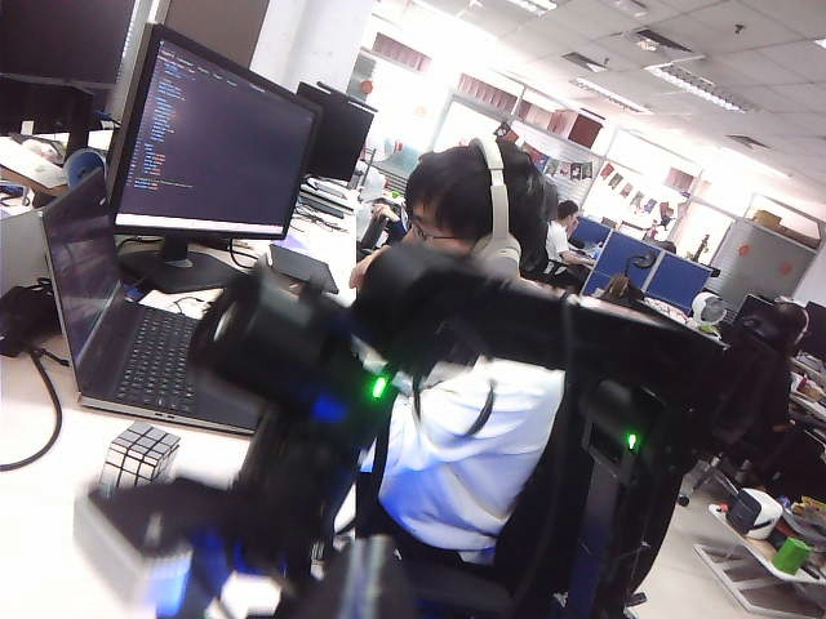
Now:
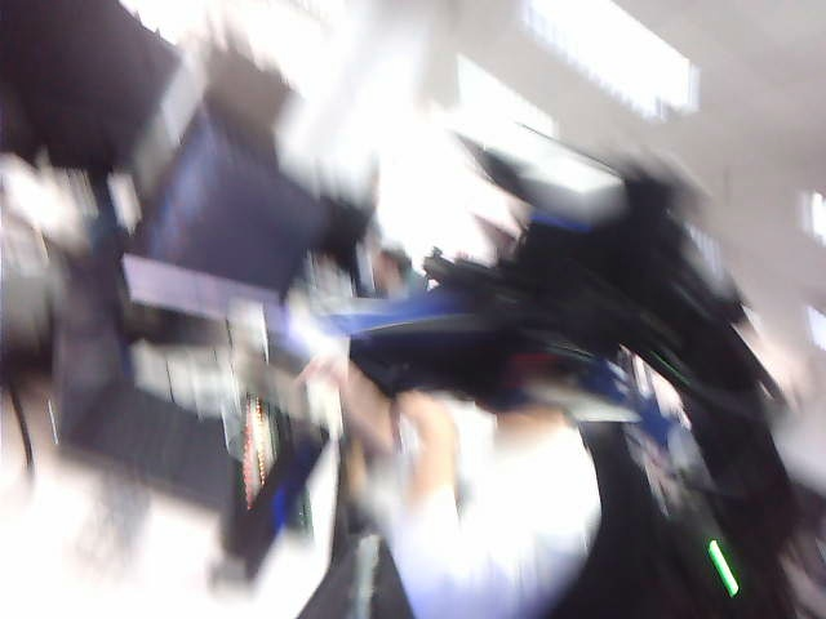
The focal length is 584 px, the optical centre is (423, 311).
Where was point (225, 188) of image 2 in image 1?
[194, 104]
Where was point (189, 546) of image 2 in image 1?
[222, 463]
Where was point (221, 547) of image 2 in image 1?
hidden
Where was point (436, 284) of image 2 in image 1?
moved
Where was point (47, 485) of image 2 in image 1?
[77, 427]
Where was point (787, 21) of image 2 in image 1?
out of view
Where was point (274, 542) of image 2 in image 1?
hidden
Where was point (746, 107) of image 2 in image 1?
out of view
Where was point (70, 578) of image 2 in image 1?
hidden
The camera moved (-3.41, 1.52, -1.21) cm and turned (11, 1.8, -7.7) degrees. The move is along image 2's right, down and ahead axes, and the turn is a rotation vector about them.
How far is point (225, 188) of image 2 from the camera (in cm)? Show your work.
Same point in image 1: (194, 104)
Lens distortion: small
Corrected for the turn = (194, 104) rotated by (-11, -1.8, 7.7) degrees = (207, 193)
Shift in x = 207 - 225 = -18 px
Pixels from centre = 207 - 423 = -216 px
Depth = (focal length * move right - pixels from centre * move ahead) / shift = (584 * (-3.41) - (-216) * (-1.21)) / (-18) = (-1991.44 - 261.36) / (-18) = -2252.8 / (-18) = 125.2 cm
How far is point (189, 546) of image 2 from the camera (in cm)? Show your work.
Same point in image 1: (222, 463)
Lens distortion: small
Corrected for the turn = (222, 463) rotated by (-11, -1.8, 7.7) degrees = (159, 560)
Shift in x = 159 - 189 = -30 px
Pixels from centre = 159 - 423 = -264 px
Depth = (focal length * move right - pixels from centre * move ahead) / shift = (584 * (-3.41) - (-264) * (-1.21)) / (-30) = (-1991.44 - 319.44) / (-30) = -2310.88 / (-30) = 77.0 cm
